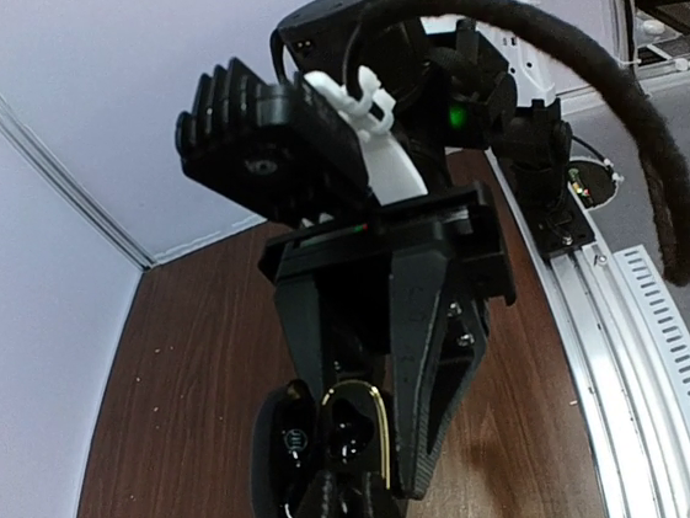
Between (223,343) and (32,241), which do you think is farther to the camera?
(32,241)

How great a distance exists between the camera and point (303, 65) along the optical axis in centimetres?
17.2

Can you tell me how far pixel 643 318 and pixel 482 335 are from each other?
11.51 inches

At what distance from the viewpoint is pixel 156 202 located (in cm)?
75.5

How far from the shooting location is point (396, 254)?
137 millimetres

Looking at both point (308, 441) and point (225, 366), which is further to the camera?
point (225, 366)

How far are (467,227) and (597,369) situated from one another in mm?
284

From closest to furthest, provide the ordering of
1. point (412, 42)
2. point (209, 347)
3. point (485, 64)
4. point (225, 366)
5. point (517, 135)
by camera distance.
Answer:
point (412, 42) → point (485, 64) → point (517, 135) → point (225, 366) → point (209, 347)

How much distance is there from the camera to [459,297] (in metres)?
0.140

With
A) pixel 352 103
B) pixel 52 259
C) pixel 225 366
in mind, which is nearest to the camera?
pixel 352 103

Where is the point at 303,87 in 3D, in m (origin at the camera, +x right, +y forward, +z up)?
(-0.010, 0.094, 0.041)

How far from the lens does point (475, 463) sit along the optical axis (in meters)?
0.327

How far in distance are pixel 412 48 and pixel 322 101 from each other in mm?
99

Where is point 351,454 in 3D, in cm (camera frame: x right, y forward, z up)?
(0.2, 11.2, -5.7)

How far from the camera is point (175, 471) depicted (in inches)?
17.94

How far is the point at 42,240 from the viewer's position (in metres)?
0.625

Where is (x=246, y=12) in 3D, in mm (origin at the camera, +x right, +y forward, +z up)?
(-139, 507, 350)

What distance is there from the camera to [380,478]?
0.084 m

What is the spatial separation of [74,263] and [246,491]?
561 mm

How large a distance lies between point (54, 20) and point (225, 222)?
0.502m

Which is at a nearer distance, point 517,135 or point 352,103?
point 352,103

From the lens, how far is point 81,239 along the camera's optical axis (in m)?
0.718

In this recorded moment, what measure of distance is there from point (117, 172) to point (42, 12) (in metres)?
0.337
